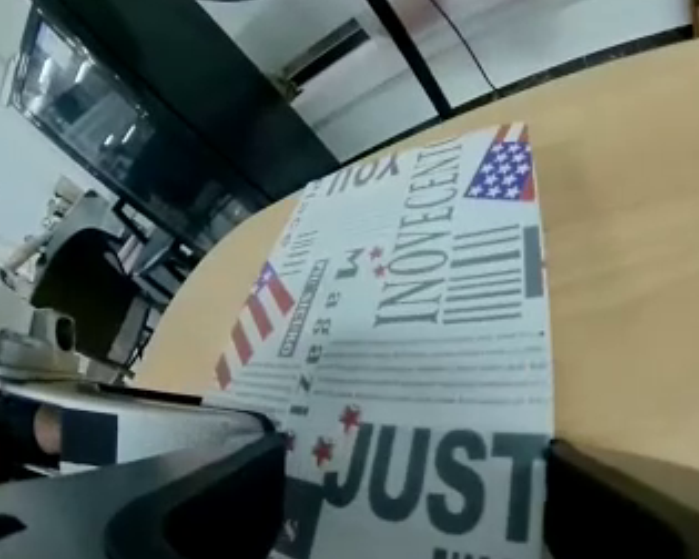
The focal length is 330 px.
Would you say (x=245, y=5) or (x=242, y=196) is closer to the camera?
(x=242, y=196)

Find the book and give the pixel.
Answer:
(422, 320)

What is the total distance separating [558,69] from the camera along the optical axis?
2.685ft

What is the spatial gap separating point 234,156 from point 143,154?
9.52 inches

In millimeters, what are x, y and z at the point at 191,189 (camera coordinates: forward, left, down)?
(849, 416, -232)

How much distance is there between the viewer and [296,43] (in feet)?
3.831

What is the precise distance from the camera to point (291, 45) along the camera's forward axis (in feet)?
3.865

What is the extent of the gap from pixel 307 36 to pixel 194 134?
76.3cm

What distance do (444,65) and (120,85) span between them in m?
0.877

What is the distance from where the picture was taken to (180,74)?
0.695 m

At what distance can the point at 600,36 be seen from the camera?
2.280 ft

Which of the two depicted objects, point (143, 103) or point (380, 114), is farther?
point (380, 114)

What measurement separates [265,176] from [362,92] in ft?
1.608

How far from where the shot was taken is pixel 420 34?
2.804 feet

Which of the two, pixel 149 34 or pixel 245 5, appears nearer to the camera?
pixel 149 34

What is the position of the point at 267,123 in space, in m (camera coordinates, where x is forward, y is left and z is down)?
(0.896, 0.237, -0.433)

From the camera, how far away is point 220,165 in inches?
30.35

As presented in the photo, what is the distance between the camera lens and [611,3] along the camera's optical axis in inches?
23.93
